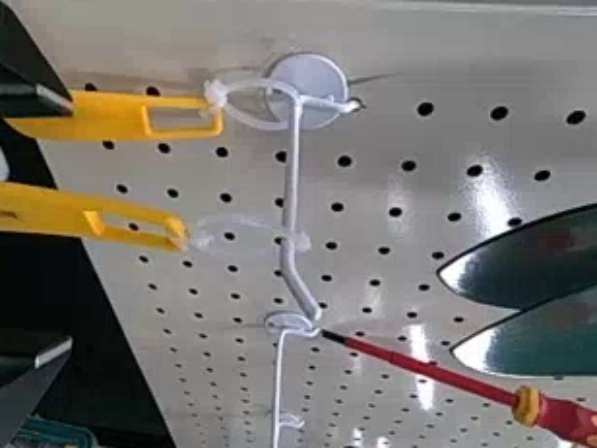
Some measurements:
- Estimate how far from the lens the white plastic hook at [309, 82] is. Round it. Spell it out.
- Seventeen centimetres.
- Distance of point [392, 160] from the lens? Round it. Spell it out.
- Twenty centimetres.
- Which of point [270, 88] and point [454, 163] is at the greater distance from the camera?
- Point [454, 163].
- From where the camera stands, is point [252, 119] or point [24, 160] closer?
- Point [252, 119].
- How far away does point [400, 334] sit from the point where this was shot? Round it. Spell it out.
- Thirty centimetres.
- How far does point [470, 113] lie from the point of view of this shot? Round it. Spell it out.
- Eighteen centimetres.
